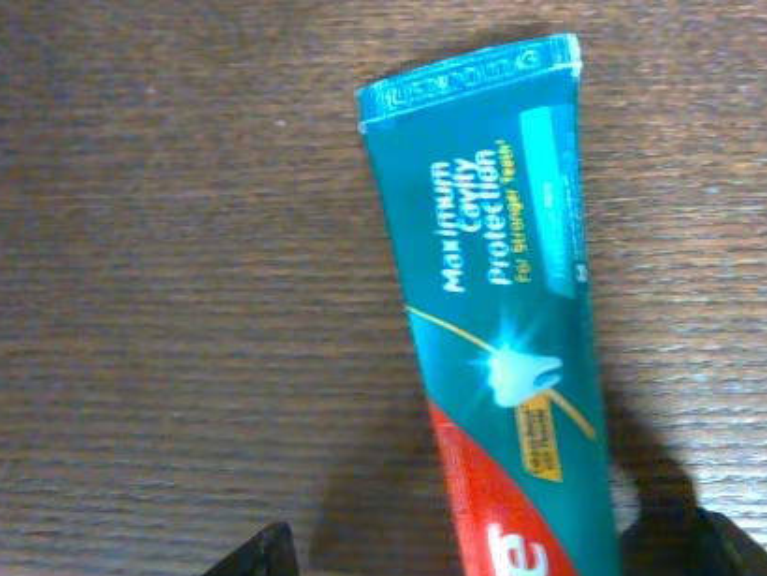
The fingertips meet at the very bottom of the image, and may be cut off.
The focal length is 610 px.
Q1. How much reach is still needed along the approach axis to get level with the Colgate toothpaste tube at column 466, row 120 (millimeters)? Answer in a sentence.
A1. In the pointing direction, the distance still to close between the jaws and the Colgate toothpaste tube at column 466, row 120 is 22 mm.

